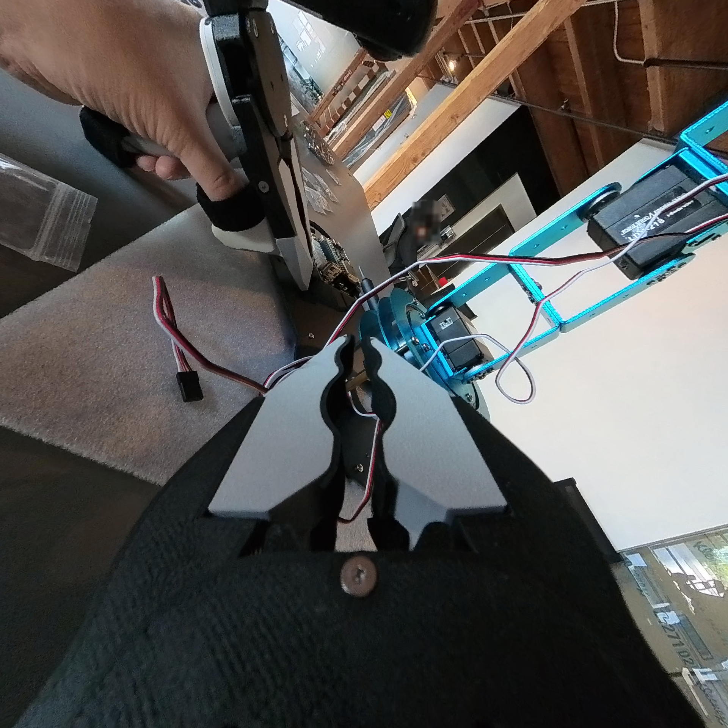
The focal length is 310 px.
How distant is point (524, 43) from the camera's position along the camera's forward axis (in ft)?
7.125

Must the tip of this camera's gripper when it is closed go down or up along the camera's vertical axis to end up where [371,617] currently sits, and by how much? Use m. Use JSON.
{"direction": "down", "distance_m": 0.051}

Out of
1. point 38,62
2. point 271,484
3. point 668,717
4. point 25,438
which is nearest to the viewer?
point 668,717

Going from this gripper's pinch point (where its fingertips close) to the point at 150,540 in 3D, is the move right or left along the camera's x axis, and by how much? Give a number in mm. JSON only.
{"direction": "left", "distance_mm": 40}

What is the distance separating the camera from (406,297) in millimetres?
229

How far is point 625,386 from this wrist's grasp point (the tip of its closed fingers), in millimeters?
2467

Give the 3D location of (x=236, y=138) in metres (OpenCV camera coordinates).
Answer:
(-0.064, -0.112, 0.152)

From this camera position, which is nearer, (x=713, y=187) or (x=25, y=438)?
(x=25, y=438)

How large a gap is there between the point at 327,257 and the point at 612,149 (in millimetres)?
5223

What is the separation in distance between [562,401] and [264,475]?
8.339ft

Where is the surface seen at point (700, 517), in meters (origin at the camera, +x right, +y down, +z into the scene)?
(1.666, 0.759, 1.512)

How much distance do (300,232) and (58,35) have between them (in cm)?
12.3

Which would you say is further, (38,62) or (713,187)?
(713,187)

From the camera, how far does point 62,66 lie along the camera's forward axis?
12.2 centimetres

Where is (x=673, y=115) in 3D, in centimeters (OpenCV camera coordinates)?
(251.2, -201.9, 248.1)

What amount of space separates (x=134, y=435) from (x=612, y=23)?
5017 millimetres

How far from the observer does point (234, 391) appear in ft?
0.523

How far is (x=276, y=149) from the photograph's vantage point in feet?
0.554

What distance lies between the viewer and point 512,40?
85.07 inches

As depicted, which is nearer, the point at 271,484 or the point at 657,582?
the point at 271,484

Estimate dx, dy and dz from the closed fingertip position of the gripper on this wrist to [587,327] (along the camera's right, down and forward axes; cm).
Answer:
(167.3, -26.3, 213.0)

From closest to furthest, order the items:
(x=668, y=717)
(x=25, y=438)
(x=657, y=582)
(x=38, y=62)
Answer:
(x=668, y=717), (x=25, y=438), (x=38, y=62), (x=657, y=582)

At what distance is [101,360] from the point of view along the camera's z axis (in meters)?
0.119

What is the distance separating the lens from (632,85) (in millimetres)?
3144

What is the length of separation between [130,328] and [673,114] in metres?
4.048

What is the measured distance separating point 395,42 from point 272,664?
0.215m

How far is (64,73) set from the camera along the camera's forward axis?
12.4 centimetres
